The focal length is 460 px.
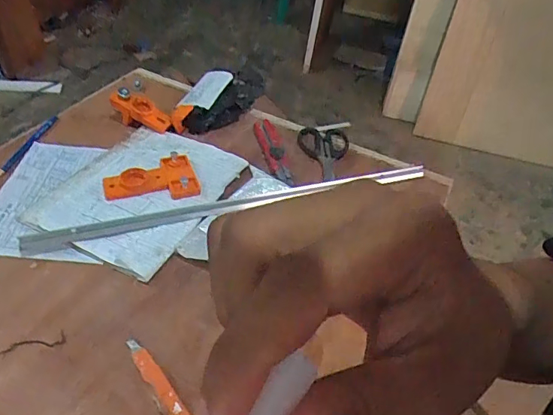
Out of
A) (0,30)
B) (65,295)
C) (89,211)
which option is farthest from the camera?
(0,30)

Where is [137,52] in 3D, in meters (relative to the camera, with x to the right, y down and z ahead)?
(-0.786, -0.876, 2.594)

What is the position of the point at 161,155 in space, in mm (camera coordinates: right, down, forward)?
(-159, -72, 634)

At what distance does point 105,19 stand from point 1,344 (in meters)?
2.478

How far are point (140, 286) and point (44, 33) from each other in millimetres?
2311

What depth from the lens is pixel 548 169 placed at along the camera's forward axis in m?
2.389

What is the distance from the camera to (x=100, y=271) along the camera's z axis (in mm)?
504

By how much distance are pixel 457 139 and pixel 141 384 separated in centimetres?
223.1

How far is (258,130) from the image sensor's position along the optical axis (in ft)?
2.374

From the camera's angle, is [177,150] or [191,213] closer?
[191,213]

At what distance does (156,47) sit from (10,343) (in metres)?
2.401

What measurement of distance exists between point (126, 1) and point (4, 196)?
2.270 m

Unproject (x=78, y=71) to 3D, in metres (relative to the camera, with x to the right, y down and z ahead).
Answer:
(-1.066, -0.734, 2.471)

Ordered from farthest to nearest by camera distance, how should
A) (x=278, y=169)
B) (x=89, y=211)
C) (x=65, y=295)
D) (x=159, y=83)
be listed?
(x=159, y=83), (x=278, y=169), (x=89, y=211), (x=65, y=295)

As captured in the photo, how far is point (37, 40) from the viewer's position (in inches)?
89.43

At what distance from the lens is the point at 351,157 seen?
27.79 inches

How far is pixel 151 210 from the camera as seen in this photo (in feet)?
1.862

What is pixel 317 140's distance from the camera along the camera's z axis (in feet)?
2.328

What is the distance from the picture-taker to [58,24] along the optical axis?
2.404 meters

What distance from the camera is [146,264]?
507mm

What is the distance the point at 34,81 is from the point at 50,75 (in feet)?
0.435

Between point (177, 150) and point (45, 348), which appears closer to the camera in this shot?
point (45, 348)

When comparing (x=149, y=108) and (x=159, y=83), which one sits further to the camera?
(x=159, y=83)
